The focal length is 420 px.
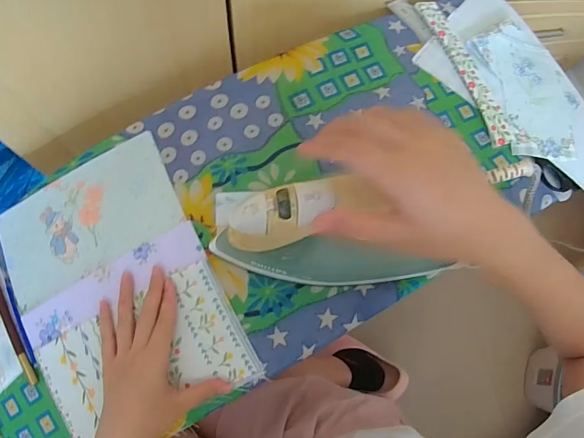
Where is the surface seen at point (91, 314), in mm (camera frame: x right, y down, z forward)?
(-197, 84, 366)

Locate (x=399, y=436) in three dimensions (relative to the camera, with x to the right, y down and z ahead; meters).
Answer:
(0.132, 0.273, 0.464)

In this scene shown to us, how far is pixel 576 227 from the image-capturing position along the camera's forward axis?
1.740 metres

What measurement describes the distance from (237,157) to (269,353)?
19.3 centimetres

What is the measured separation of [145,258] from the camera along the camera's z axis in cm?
38.6

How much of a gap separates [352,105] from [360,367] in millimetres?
487

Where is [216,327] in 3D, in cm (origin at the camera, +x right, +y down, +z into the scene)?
(-7.2, 9.8, 37.3)

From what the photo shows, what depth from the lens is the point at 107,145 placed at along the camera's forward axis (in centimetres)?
41.5

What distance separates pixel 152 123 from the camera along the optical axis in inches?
16.80

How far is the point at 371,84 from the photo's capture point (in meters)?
0.441

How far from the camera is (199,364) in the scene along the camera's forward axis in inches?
14.25

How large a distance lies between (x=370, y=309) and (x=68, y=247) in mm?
311

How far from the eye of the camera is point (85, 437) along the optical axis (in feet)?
1.076

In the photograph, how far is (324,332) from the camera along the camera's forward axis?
38.0 centimetres

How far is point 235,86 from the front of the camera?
44.1 centimetres

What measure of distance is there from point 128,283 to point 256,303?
0.125 metres

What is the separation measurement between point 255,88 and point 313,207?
0.671 feet
